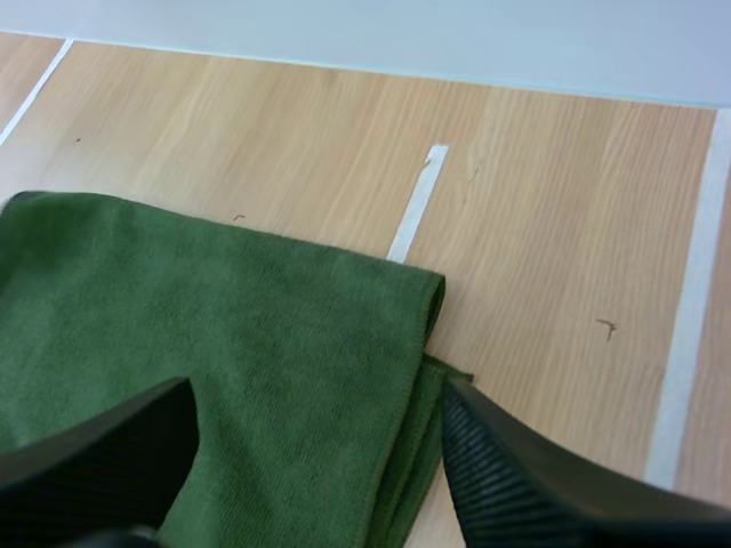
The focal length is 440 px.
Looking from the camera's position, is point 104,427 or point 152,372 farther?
point 152,372

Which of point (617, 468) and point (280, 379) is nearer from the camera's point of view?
point (617, 468)

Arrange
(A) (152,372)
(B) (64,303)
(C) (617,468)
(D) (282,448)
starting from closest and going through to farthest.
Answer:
1. (C) (617,468)
2. (D) (282,448)
3. (A) (152,372)
4. (B) (64,303)

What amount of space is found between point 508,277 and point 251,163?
0.21 m

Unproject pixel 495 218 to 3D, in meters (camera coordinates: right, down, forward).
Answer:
(0.078, -0.037, 0.278)

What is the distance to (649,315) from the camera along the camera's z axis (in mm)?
235

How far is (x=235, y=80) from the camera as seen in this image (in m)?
0.39

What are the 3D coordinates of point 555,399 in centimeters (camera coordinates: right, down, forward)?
(9.8, 6.4, 23.2)

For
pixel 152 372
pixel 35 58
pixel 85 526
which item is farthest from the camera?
pixel 35 58

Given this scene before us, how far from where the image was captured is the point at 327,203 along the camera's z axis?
31.6 centimetres

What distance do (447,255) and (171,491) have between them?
8.25 inches

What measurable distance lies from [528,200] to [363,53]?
189mm

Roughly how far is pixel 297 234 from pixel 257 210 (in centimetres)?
4.2

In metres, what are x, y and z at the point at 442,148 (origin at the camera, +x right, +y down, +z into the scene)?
(0.050, -0.089, 0.306)

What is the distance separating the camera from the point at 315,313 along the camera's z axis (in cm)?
27.2

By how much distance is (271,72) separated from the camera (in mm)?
380

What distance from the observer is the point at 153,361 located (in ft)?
0.95

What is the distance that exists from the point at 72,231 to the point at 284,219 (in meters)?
0.18

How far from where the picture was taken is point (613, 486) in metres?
0.06

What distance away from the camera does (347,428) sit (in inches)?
9.43

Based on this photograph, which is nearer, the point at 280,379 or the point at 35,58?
the point at 280,379

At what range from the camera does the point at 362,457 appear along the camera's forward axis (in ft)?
0.76

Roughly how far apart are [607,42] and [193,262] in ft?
1.05
